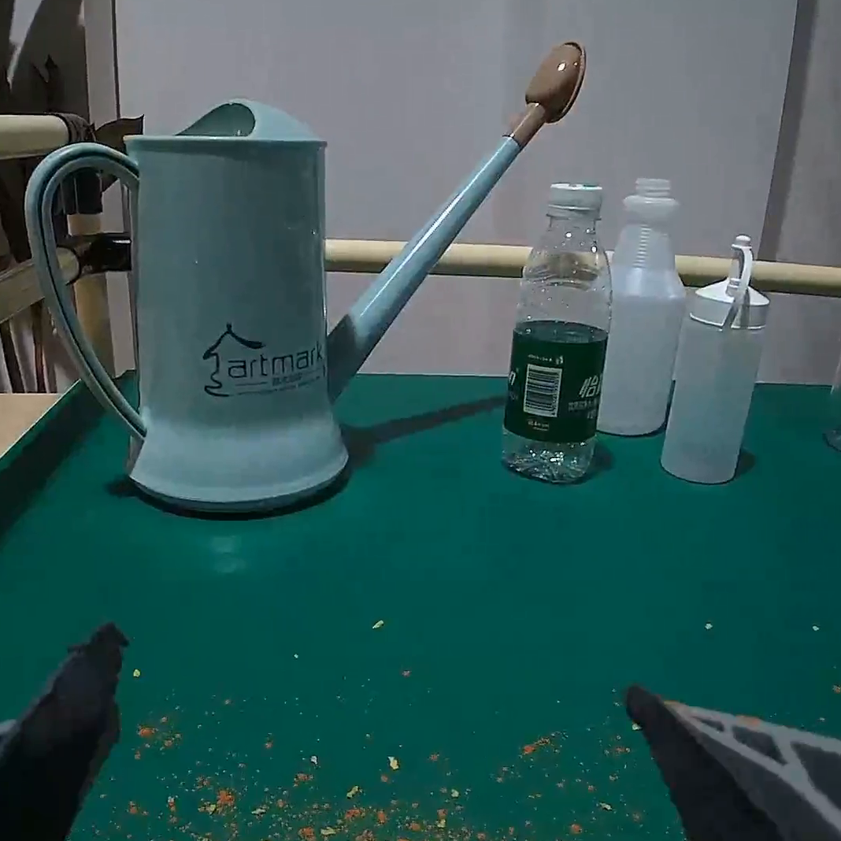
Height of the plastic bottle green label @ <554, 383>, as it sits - 9.9 cm
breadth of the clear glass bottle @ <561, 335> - 5.8 cm
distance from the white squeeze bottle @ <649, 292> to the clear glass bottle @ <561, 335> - 12.8 cm
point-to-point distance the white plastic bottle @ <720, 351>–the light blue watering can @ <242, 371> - 30.1 cm
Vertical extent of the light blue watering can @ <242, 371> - 20.4 cm
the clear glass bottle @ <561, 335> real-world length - 18.4 cm
